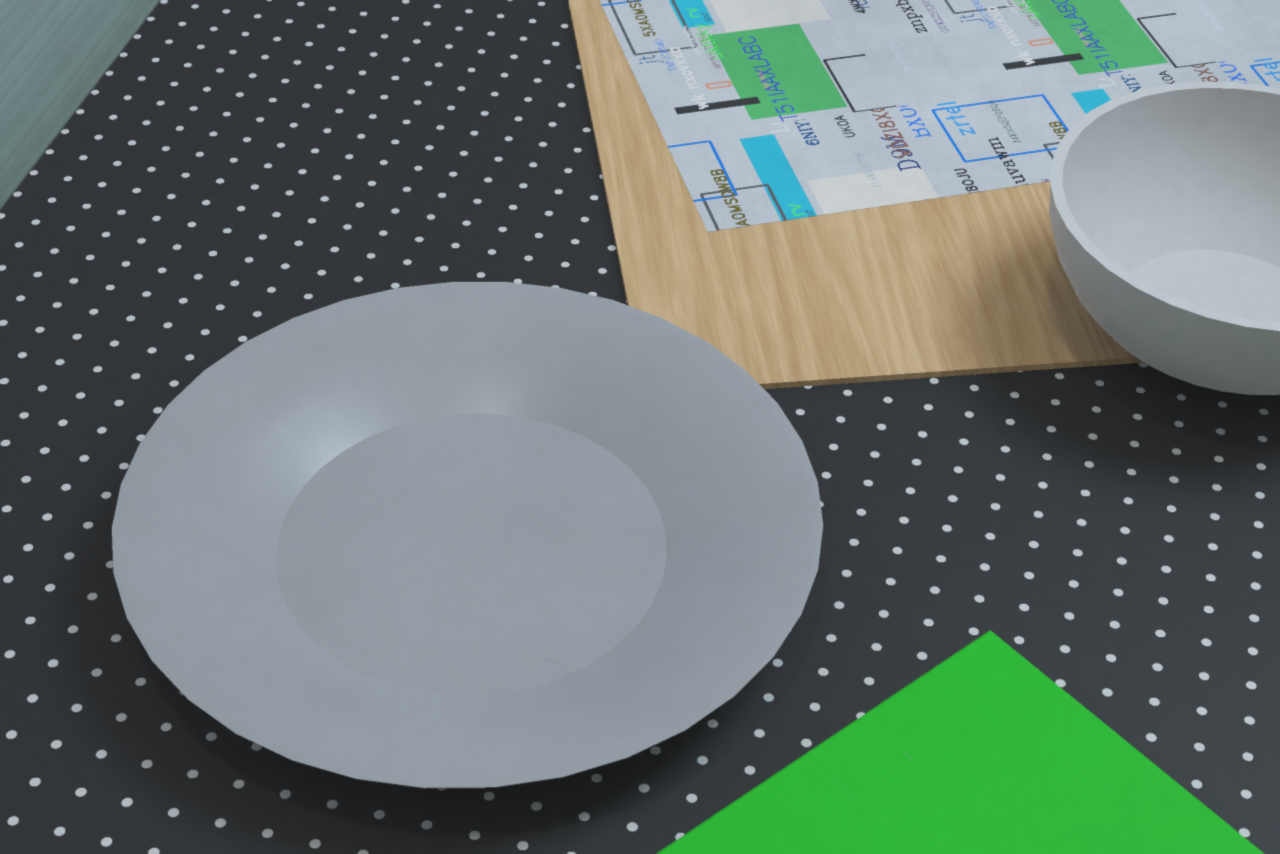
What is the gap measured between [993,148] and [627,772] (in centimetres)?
24.9

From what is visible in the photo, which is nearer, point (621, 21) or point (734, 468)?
point (734, 468)

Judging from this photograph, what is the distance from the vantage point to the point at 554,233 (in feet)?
1.946

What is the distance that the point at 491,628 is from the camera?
47.9 cm

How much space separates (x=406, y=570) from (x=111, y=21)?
610mm

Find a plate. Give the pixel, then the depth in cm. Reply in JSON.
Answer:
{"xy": [467, 534], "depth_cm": 50.0}

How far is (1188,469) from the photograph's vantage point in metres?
0.530

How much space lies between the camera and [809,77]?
2.126 feet

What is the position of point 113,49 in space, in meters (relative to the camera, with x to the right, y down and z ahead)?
(-0.252, -0.181, 1.030)

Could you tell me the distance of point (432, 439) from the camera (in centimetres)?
52.3

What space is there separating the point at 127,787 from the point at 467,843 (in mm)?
73

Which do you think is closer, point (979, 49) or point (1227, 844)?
point (1227, 844)

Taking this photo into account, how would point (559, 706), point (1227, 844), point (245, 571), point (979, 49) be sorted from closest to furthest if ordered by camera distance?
1. point (1227, 844)
2. point (559, 706)
3. point (245, 571)
4. point (979, 49)

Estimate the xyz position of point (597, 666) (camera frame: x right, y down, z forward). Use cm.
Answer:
(-0.9, 5.2, 47.0)

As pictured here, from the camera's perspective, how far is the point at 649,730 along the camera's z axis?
443 millimetres

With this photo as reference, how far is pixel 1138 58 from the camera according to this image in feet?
2.165

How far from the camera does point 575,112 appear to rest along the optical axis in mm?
636

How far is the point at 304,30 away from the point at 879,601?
283 mm
